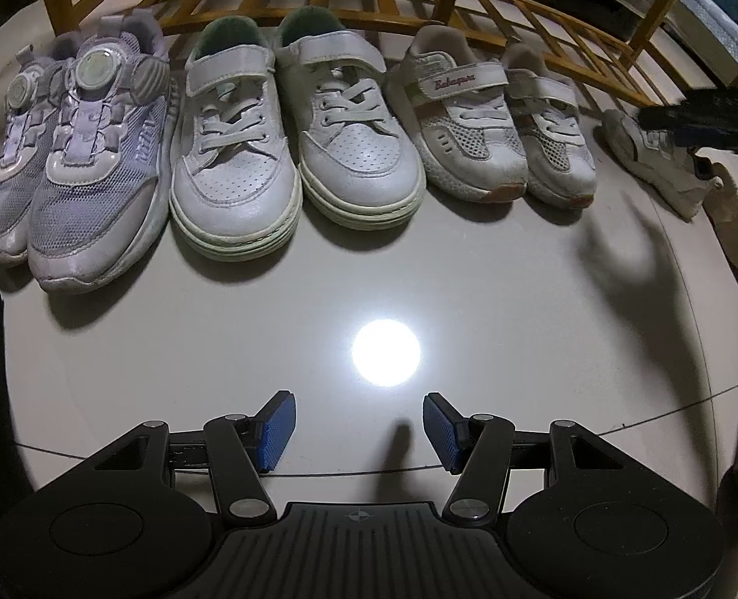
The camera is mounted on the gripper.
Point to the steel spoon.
Can't see any steel spoon.
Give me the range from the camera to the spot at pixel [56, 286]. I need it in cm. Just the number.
14.3
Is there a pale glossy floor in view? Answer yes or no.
Yes.
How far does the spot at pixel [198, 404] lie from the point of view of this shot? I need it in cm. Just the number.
17.2
